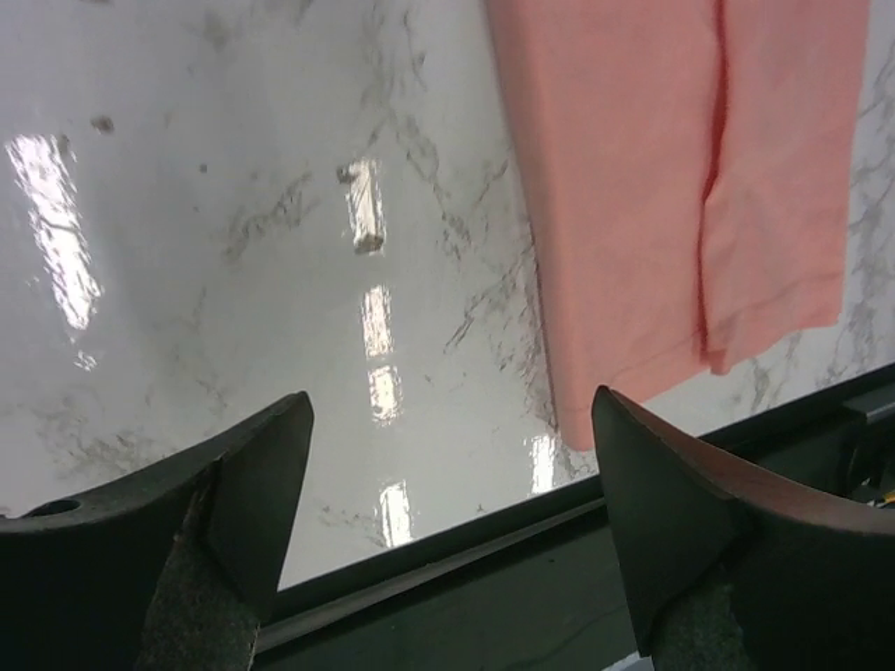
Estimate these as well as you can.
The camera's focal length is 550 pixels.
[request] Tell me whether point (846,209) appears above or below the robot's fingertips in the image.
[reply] above
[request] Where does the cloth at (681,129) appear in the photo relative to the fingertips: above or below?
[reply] above
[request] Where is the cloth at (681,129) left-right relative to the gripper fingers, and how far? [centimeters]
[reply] right 10.4 centimeters
